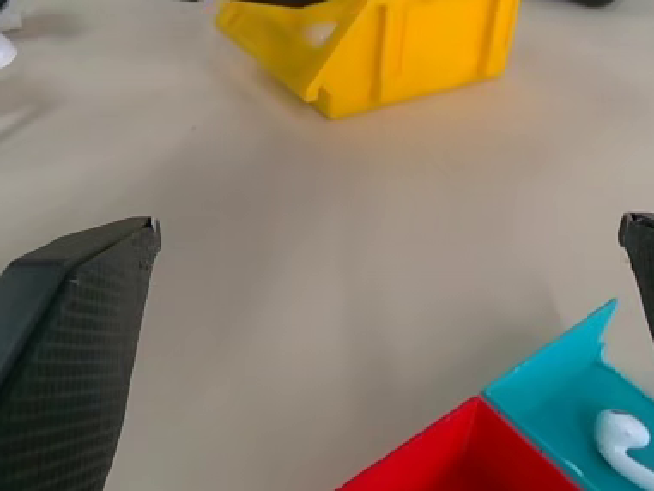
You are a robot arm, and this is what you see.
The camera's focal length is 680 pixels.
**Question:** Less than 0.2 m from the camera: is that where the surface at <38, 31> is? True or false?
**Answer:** False

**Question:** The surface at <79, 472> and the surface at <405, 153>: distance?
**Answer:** About 0.344 m

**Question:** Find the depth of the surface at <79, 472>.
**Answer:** About 0.074 m

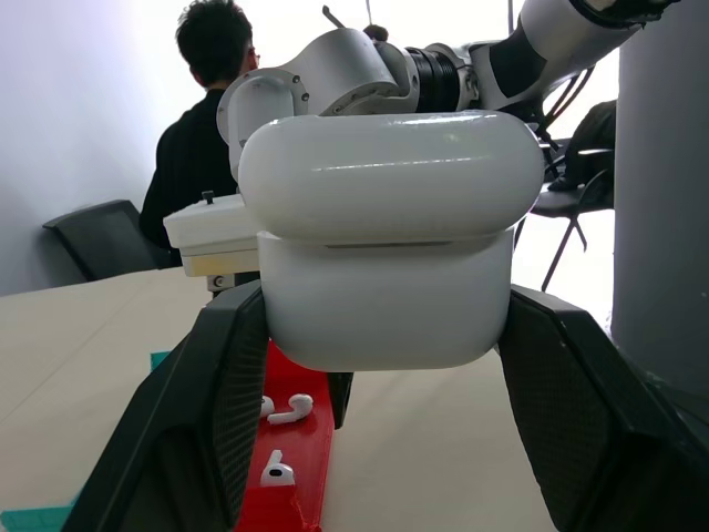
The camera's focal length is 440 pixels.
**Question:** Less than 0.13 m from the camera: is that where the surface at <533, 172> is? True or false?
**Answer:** True

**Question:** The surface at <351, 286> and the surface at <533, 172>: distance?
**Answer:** About 0.038 m

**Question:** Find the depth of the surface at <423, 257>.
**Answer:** About 0.081 m

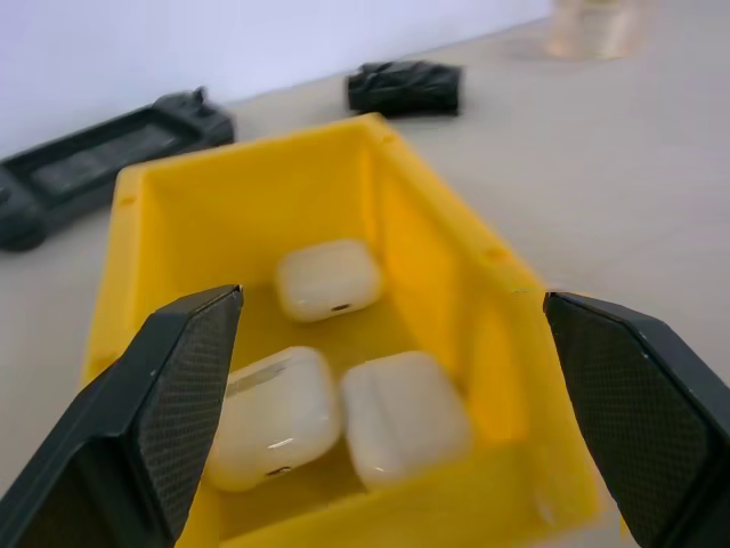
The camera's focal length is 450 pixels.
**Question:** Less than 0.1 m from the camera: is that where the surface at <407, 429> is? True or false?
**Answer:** False

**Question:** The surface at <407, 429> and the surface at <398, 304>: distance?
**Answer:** About 0.088 m

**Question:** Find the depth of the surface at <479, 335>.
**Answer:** About 0.152 m

